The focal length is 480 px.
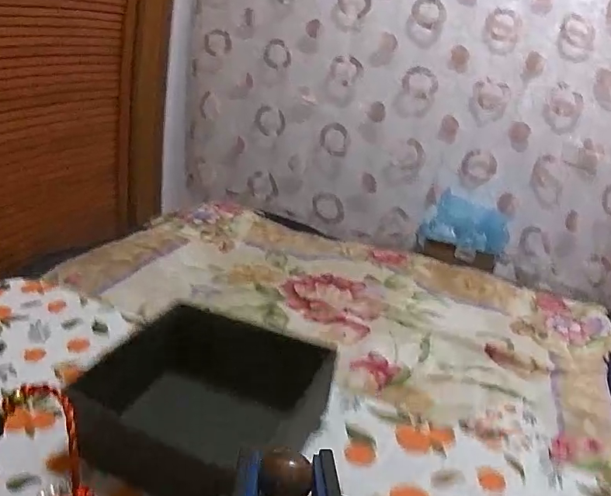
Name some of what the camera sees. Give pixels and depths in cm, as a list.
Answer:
- black box [209,397]: 33.4 cm

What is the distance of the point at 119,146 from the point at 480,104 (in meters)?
1.435

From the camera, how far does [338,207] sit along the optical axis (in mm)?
2229

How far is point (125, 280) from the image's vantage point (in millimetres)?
1030

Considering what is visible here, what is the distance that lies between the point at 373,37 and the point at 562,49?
32.00 inches

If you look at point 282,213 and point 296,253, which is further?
point 282,213

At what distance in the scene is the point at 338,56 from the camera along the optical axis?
202.9 cm

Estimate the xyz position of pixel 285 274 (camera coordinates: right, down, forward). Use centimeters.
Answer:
(-5.4, 7.1, 129.0)

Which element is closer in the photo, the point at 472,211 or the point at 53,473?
the point at 53,473

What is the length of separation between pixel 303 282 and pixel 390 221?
3.354ft

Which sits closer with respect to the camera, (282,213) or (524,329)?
(524,329)

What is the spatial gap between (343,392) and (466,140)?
72.40 inches

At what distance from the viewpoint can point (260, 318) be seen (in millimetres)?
1027

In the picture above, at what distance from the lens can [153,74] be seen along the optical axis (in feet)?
6.813

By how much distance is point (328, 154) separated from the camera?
2.170 meters

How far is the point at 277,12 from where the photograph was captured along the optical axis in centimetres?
204.8

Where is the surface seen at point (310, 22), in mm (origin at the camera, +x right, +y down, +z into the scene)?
(33, -1043, 2019)

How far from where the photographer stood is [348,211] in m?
2.213
